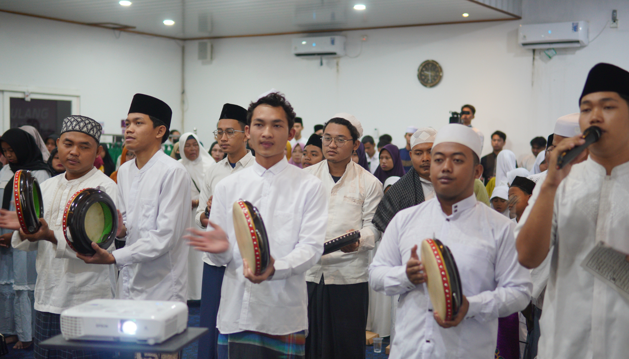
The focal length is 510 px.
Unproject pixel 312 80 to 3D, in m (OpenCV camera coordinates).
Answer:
(-0.03, -2.14, 10.89)

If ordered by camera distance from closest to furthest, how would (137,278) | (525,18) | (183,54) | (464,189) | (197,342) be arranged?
(464,189) → (137,278) → (197,342) → (525,18) → (183,54)

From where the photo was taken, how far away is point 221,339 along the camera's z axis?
223 cm

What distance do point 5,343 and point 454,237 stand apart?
3.66 m

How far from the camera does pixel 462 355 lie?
1878 mm

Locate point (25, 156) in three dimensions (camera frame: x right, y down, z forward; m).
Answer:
(-2.40, -0.19, 4.21)

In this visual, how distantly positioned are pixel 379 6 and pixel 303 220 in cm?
714

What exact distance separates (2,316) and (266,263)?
3.54 meters

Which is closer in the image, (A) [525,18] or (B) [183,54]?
(A) [525,18]

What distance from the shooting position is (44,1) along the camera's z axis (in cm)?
852

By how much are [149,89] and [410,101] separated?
19.0 feet

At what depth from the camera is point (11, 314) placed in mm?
4305

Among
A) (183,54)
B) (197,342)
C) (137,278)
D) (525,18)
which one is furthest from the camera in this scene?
(183,54)

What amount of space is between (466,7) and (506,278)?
7.54 metres

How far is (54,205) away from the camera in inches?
117

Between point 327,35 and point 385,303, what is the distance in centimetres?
729

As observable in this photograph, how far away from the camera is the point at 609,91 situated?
1.71 metres

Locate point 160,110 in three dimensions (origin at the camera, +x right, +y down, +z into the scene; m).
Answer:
(-0.91, -0.41, 2.99)

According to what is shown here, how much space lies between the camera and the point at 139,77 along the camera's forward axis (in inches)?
440

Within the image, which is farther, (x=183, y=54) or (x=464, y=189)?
(x=183, y=54)

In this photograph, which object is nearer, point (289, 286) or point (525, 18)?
point (289, 286)

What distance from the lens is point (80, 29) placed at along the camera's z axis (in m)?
10.2

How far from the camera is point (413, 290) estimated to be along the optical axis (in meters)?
1.98
